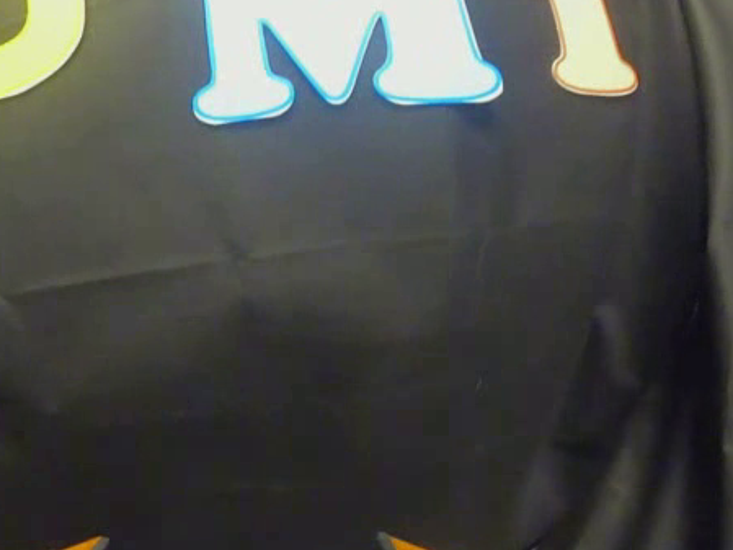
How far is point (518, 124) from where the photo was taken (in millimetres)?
638

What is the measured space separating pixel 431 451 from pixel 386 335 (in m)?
0.250

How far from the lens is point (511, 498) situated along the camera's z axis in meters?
0.882

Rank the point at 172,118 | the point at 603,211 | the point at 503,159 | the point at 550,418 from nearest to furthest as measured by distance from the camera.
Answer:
the point at 172,118 < the point at 503,159 < the point at 603,211 < the point at 550,418

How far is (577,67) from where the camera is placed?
638 millimetres

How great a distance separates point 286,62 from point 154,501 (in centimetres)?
72.3

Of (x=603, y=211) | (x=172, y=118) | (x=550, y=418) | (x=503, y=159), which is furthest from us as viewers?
(x=550, y=418)

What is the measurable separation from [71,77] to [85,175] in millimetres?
141

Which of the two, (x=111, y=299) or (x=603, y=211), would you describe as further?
(x=603, y=211)

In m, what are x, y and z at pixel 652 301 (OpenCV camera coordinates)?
(0.495, 0.035, 0.801)

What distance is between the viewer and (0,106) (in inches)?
18.96

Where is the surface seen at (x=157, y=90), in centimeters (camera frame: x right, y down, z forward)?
(-22.3, -24.7, 53.0)

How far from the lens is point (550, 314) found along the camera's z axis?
749 mm

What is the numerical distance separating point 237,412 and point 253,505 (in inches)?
8.00

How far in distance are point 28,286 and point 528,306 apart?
2.190 feet

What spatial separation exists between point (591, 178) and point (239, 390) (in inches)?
23.57

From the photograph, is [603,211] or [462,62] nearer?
[462,62]

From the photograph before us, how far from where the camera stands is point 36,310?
1.827 ft

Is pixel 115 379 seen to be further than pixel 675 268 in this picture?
No

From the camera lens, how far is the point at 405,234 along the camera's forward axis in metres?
0.638

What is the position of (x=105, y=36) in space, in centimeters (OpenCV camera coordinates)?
(-28.0, -33.1, 49.6)

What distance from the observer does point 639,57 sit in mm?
665

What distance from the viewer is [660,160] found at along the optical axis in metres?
0.717
